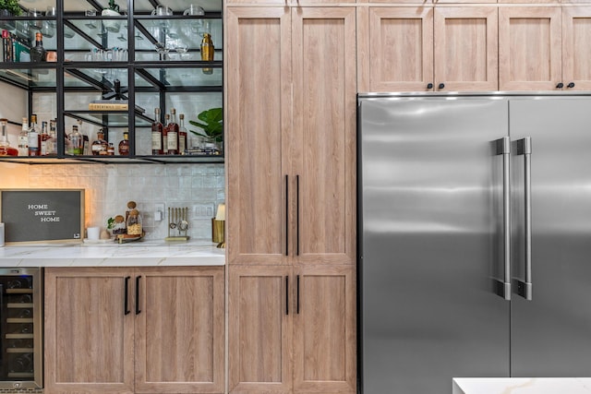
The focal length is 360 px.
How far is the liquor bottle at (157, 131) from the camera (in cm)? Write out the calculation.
Edge pixels: (157, 108), (157, 154)
Physical span ≈ 28.8 cm
Span in pixels = 154 - 108 = 46 px
Depth = focal length * physical span / span in pixels = 360 * 28.8 / 46 = 225.4 cm
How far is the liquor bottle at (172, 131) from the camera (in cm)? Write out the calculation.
Edge pixels: (173, 108), (173, 154)
Physical span ≈ 28.4 cm
Span in pixels = 154 - 108 = 46 px
Depth = focal length * physical span / span in pixels = 360 * 28.4 / 46 = 222.3 cm
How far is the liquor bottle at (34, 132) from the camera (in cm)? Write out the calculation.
Edge pixels: (33, 114), (34, 156)
Physical span ≈ 26.2 cm
Span in pixels = sqrt((34 - 33)^2 + (156 - 114)^2) = 42 px
Depth = focal length * physical span / span in pixels = 360 * 26.2 / 42 = 224.6 cm
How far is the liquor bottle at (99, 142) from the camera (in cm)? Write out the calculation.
Edge pixels: (100, 128), (100, 155)
Physical span ≈ 17.0 cm
Span in pixels = 155 - 128 = 27 px
Depth = focal length * physical span / span in pixels = 360 * 17.0 / 27 = 226.7 cm
